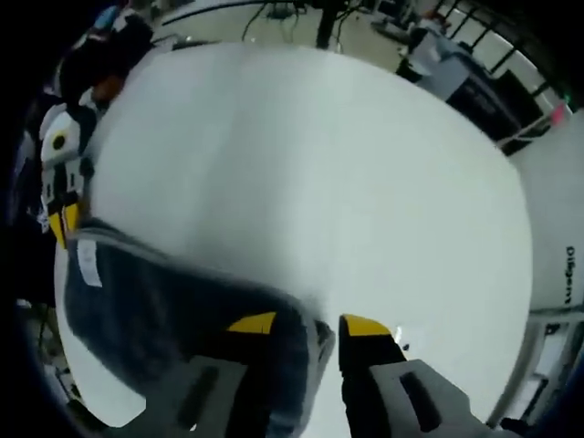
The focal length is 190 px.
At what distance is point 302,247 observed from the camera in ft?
0.577

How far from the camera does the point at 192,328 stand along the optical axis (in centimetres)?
13.2

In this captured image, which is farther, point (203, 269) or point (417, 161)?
point (417, 161)

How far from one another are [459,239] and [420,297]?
0.110 m

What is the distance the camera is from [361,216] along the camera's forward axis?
0.628 ft

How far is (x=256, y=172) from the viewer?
0.185 m

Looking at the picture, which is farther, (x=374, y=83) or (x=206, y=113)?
(x=374, y=83)

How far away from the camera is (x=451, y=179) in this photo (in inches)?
9.09

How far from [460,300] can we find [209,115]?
1.369 ft

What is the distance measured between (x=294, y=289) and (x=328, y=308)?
0.037 m

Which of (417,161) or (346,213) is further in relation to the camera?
(417,161)

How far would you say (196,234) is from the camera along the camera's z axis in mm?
163

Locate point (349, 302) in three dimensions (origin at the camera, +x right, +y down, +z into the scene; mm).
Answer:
(43, 71, 171)

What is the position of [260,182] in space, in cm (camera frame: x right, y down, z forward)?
(-4.4, -4.5, 18.3)

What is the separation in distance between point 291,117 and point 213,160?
0.343 feet

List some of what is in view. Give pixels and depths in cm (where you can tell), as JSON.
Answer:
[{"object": "small white tag", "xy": [88, 263]}, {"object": "towel", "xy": [174, 319], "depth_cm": 13.3}, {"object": "white table", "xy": [302, 174], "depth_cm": 19.1}]

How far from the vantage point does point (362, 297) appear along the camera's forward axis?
174mm

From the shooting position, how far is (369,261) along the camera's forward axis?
0.182 metres
